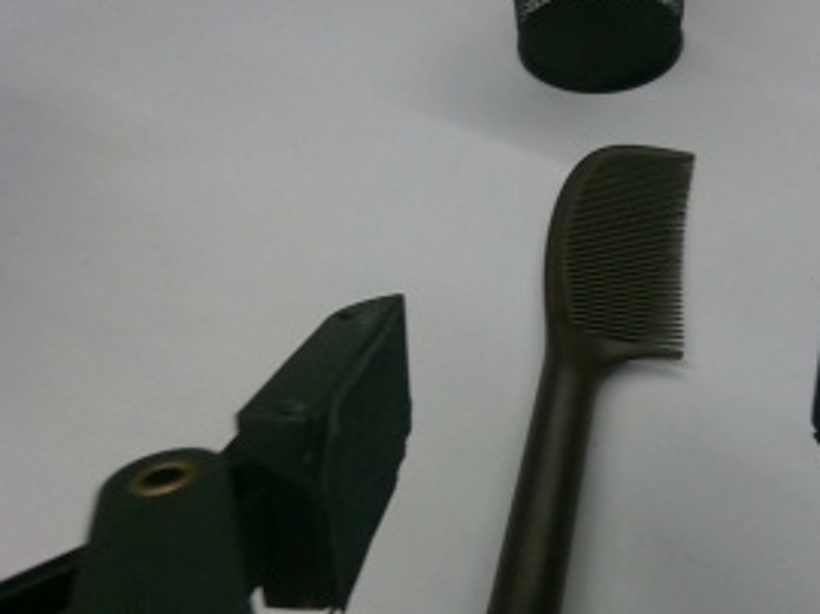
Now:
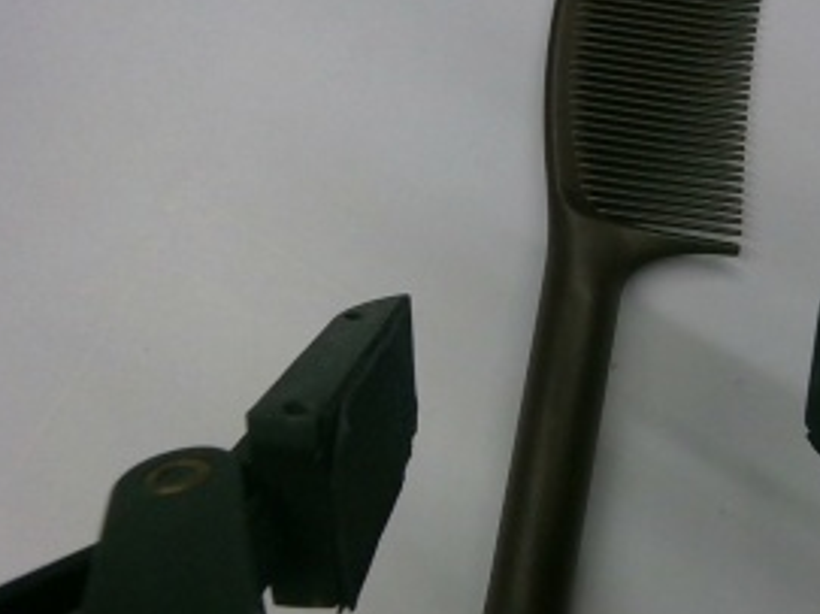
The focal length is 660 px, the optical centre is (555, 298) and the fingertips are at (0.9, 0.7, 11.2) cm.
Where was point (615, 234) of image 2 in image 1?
[595, 342]
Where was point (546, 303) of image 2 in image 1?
[542, 391]
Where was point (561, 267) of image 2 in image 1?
[554, 365]
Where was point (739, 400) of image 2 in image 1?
[694, 469]
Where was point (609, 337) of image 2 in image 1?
[589, 418]
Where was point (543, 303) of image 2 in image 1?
[539, 392]
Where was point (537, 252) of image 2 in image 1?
[535, 361]
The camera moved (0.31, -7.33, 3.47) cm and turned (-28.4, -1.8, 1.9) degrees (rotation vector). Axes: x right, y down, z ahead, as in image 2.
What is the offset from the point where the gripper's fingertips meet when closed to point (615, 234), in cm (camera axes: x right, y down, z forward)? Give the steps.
Same point in image 1: (595, 342)
Lens distortion: small
Corrected for the turn = (595, 342) rotated by (28.4, 1.8, -1.9) degrees = (617, -6)
Shift in y = -6 − 234 = -240 px
Pixels from centre = -6 − 298 = -304 px
Depth = (focal length × move down − pixels from centre × move ahead) ÷ shift = (660 × (-7.33) − (-304) × 3.47) ÷ (-240) = (-4837.8 − (-1054.88)) ÷ (-240) = -3782.92 ÷ (-240) = 15.8 cm
Right of the camera = (x − centre x) × depth ÷ focal length = (615 − 555) × 15.8 ÷ 660 = 1.4 cm
Down from the camera = (y − centre y) × depth ÷ focal length = (234 − 298) × 15.8 ÷ 660 = -1.5 cm
From the fingertips = (right, down, depth) − fingertips = (1.4, -1.5, 15.8) − (0.9, 0.7, 11.2) = (0.5, -2.2, 4.6) cm
Between the fingers? no
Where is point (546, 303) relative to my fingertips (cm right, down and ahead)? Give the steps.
Same point in image 1: (542, 391)
Lens distortion: small
Corrected for the turn = (542, 391) rotated by (28.4, 1.8, -1.9) degrees = (561, 53)
Shift in y = 53 − 303 = -250 px
Pixels from centre = 53 − 298 = -245 px
Depth = (focal length × move down − pixels from centre × move ahead) ÷ shift = (660 × (-7.33) − (-245) × 3.47) ÷ (-250) = (-4837.8 − (-850.15)) ÷ (-250) = -3987.65 ÷ (-250) = 16.0 cm
Right of the camera = (x − centre x) × depth ÷ focal length = (546 − 555) × 16.0 ÷ 660 = -0.2 cm
Down from the camera = (y − centre y) × depth ÷ focal length = (303 − 298) × 16.0 ÷ 660 = 0.1 cm
From the fingertips = (right, down, depth) − fingertips = (-0.2, 0.1, 16.0) − (0.9, 0.7, 11.2) = (-1.1, -0.6, 4.8) cm
Between the fingers? no
